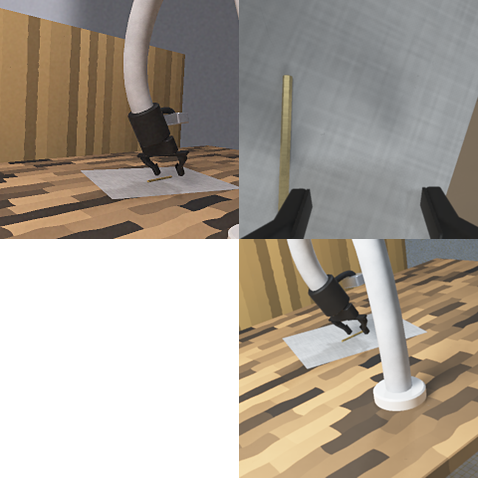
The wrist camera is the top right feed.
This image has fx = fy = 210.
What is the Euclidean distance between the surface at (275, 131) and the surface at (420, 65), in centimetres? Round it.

9

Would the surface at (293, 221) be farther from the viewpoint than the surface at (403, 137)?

no

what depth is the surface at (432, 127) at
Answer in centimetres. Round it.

13

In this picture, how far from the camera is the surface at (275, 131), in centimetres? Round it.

12

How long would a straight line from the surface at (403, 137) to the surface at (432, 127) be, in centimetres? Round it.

2

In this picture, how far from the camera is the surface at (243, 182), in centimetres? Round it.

11

